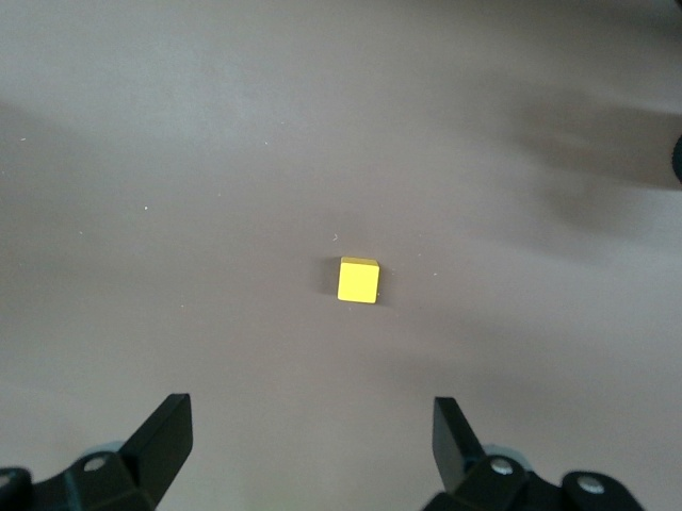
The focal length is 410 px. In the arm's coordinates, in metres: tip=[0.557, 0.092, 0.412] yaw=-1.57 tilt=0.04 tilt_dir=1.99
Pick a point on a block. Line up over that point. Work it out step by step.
Block: pixel (358, 276)
Going straight down, the gripper lands at: (342, 265)
Offset right in the picture: about 0.020 m
Offset up in the picture: about -0.015 m
Picture right, in the arm's axes = (cos(yaw), sin(yaw)) = (cos(-1.57), sin(-1.57)) = (0.001, -1.000)
Picture up, in the arm's axes = (-sin(yaw), cos(yaw)) = (1.000, 0.001)
Move = offset right * picture right + offset up * picture up = 0.020 * (0.001, -1.000) + (-0.015) * (1.000, 0.001) = (-0.015, -0.020) m
Goal = tip + move = (0.557, 0.092) + (-0.015, -0.020) = (0.542, 0.072) m
Distance to move = sqrt((-0.015)^2 + (-0.020)^2) = 0.025 m
Lined up before the move (within 0.02 m)? 0.025 >= 0.02, so no
